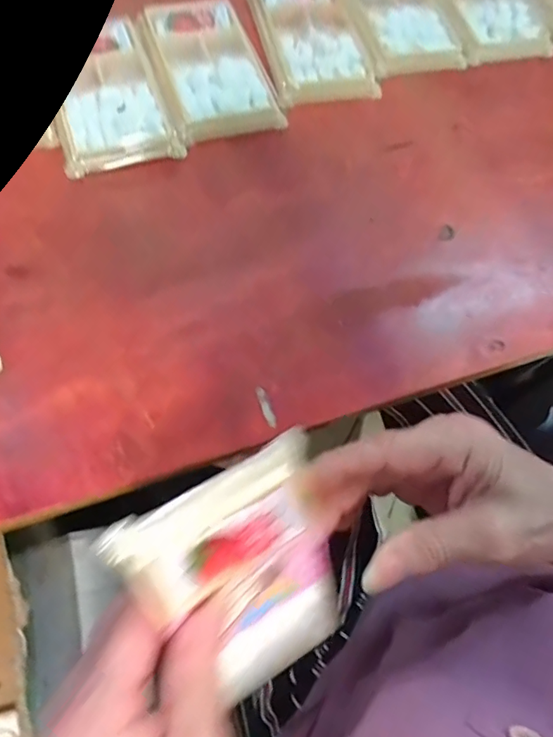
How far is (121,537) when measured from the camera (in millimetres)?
170

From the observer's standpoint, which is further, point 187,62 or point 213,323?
point 187,62

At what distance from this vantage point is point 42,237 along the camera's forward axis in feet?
1.053

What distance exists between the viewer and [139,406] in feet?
0.907

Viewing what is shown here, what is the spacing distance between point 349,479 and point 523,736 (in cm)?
12.7

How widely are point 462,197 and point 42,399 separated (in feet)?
0.984

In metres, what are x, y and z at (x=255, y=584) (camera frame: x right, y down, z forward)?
(-0.009, 0.088, 0.201)

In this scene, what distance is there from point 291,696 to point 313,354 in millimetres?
241

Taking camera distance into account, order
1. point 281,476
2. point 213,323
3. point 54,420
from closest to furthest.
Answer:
point 281,476 < point 54,420 < point 213,323

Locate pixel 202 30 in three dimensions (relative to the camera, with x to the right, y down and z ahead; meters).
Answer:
(-0.057, -0.257, 0.398)

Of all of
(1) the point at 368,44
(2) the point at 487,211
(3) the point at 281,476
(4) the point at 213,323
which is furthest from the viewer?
(1) the point at 368,44

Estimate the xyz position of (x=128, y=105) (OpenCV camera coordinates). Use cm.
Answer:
(-10.3, -18.1, 35.8)

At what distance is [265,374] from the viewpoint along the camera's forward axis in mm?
293

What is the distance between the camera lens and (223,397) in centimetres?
28.3

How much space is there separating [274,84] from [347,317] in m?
0.194

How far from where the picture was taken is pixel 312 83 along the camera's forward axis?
38.4 centimetres

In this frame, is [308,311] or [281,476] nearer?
[281,476]

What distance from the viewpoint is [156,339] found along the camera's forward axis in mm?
299

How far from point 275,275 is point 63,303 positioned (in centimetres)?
13.0

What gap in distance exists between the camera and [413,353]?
311 millimetres

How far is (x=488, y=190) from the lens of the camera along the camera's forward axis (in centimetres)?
36.2

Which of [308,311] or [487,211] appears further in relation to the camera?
[487,211]

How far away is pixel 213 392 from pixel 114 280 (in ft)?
0.329
